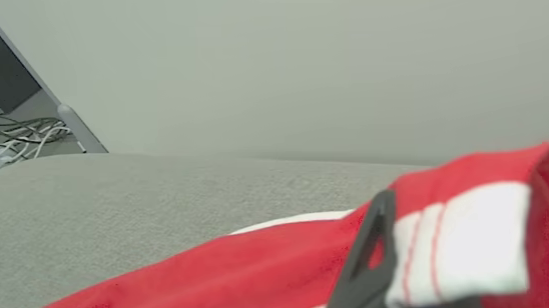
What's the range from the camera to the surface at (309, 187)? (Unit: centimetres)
Approximately 33.5 centimetres.
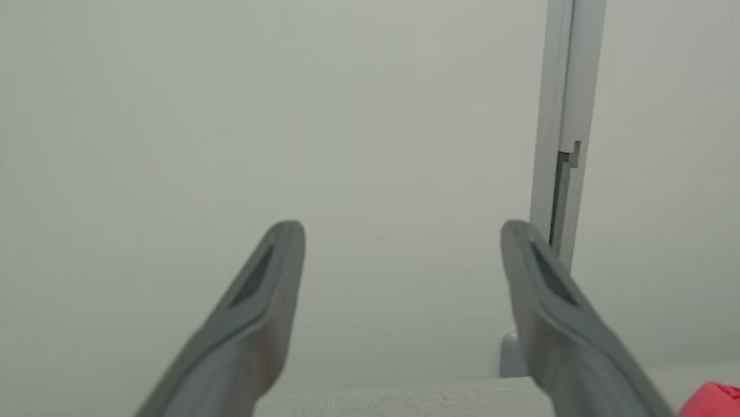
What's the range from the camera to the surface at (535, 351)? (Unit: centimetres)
Approximately 8.1 centimetres.
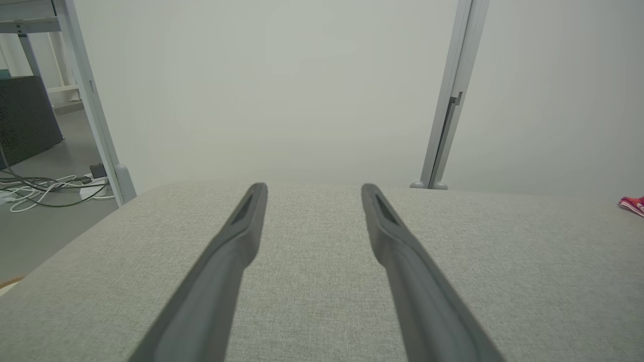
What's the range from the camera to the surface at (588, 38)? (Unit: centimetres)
Approximately 55.2 centimetres.
